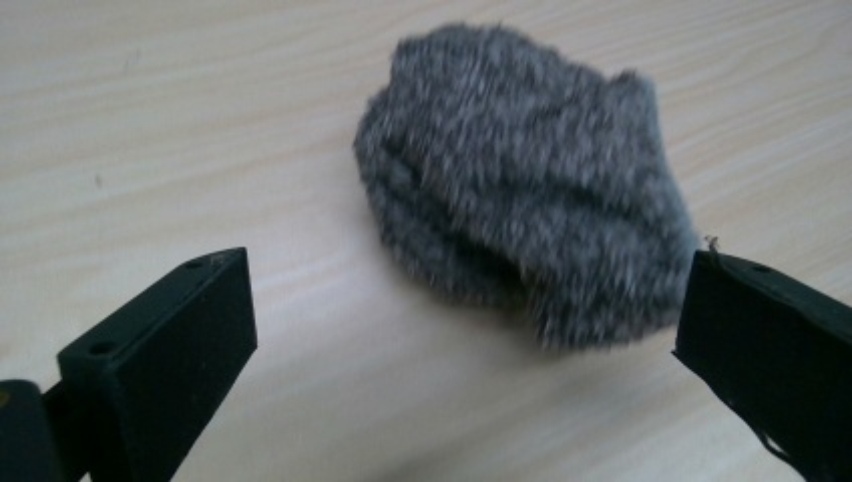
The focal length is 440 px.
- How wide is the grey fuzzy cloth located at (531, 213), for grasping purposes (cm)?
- around 11.6 centimeters
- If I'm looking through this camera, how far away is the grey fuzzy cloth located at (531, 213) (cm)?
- around 13.1 centimeters
